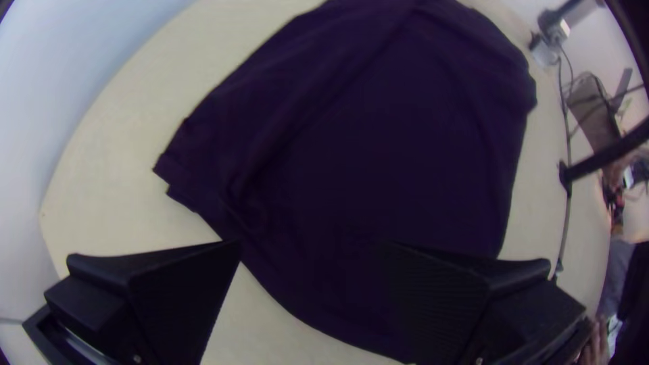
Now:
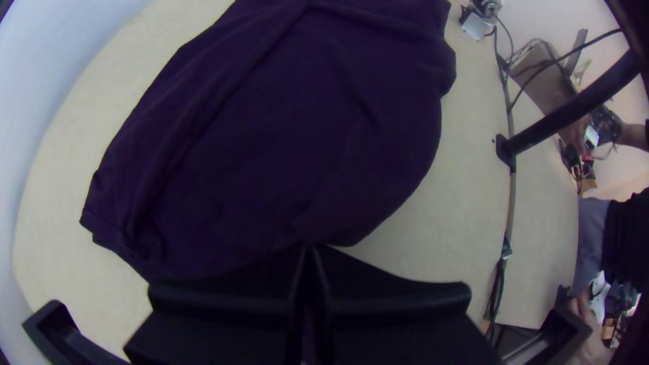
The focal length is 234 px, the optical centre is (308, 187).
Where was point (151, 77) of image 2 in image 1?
[252, 44]
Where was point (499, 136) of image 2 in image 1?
[561, 162]
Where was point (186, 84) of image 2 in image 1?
[304, 56]
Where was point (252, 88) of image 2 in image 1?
[374, 75]
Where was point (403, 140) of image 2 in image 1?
[499, 151]
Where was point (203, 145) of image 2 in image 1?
[326, 121]
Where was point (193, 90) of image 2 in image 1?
[314, 64]
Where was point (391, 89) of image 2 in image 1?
[489, 104]
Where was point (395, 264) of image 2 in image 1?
hidden
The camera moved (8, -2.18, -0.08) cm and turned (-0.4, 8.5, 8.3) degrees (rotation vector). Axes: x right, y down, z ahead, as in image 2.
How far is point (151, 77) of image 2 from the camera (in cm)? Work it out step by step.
In image 1: (252, 44)
Lens distortion: too large to triangulate
Estimated depth ~ 24.6 cm
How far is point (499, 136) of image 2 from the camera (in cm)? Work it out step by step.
In image 1: (561, 162)
Lens distortion: too large to triangulate
Estimated depth ~ 26.8 cm
